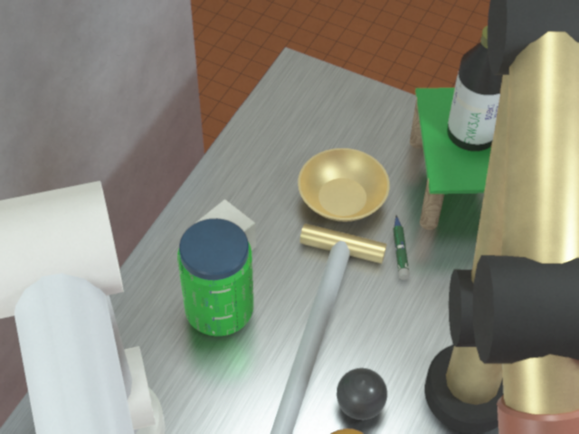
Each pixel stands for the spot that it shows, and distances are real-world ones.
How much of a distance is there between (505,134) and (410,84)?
176.2cm

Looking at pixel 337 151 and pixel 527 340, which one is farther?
pixel 337 151

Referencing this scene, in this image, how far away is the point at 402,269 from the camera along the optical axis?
1.285m

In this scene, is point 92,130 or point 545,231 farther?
point 92,130

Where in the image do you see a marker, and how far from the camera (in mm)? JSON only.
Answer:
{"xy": [401, 250], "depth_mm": 1303}

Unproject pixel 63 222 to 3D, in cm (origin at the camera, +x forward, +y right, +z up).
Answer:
(71.2, -16.0, -0.4)

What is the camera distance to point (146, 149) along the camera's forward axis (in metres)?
1.651

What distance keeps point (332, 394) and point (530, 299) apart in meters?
0.524

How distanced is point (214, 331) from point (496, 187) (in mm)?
444

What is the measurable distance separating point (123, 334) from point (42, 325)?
21.40 inches

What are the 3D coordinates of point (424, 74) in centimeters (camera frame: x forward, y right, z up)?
(264.7, 35.6, 37.5)

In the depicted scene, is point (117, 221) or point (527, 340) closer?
point (527, 340)

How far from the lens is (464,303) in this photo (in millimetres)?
1001

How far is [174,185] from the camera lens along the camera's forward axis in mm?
1816

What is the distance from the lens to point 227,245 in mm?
1153

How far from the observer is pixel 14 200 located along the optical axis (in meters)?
0.732

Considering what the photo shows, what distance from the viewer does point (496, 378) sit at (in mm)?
1105

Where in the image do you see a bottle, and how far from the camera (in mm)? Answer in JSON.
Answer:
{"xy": [475, 100], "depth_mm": 1229}

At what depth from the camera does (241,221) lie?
1277mm
